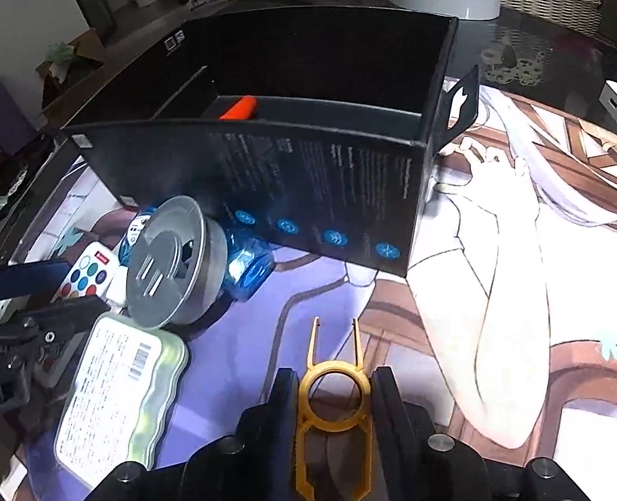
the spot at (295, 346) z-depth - 0.13 m
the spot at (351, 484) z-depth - 0.10 m
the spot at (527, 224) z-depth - 0.15 m
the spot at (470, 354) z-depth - 0.12 m
